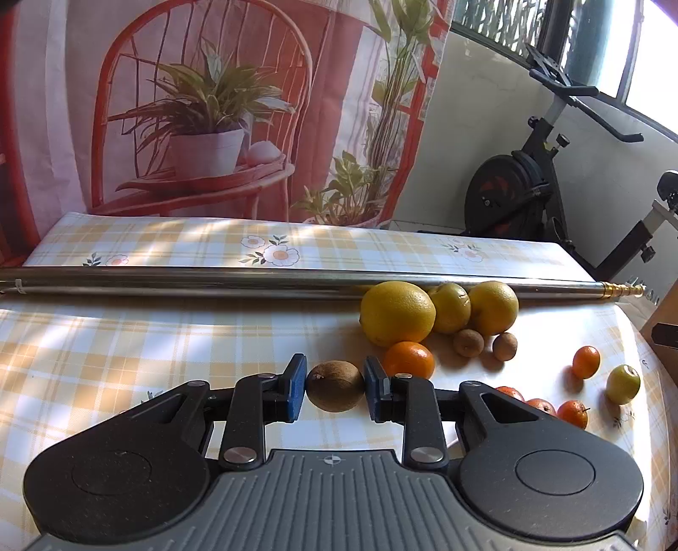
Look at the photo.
From the lens, the spot at pixel (x=196, y=352) is about twenty-two centimetres away.
From the look of it, the spot at pixel (x=160, y=414) is eight centimetres from the camera.
Along the camera's viewing axis, the spot at pixel (x=545, y=429) is six centimetres out.
Going straight from the spot at pixel (x=484, y=258) to the spot at pixel (x=160, y=414) covers forty-five centimetres.
